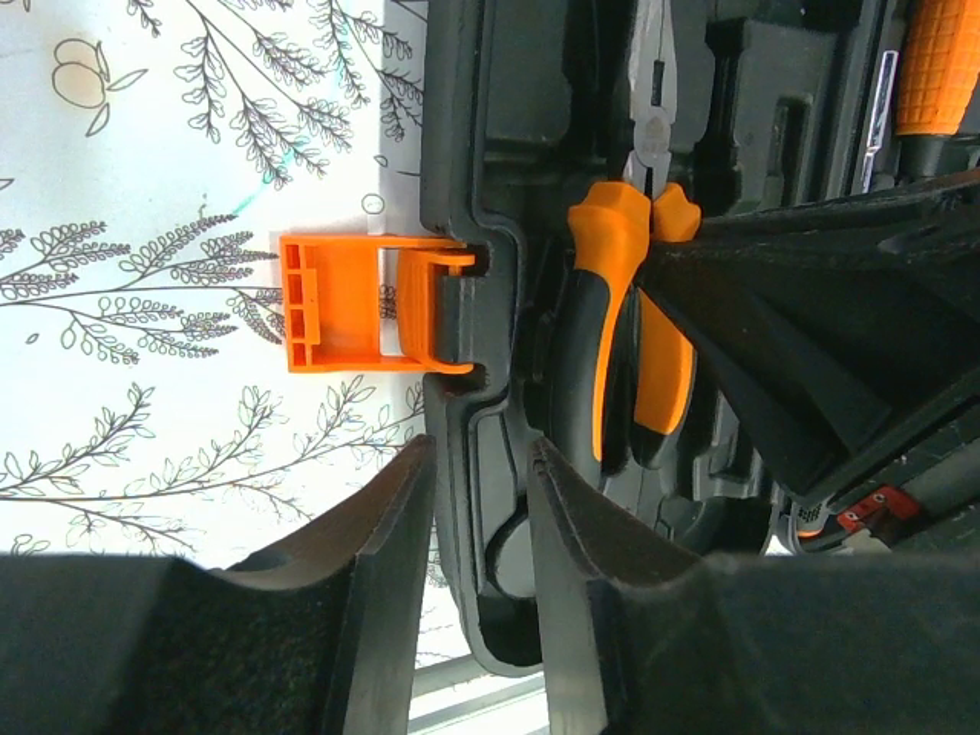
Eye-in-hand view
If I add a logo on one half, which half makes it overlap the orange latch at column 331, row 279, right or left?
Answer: Left.
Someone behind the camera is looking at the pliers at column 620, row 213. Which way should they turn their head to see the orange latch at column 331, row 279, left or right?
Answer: Left.
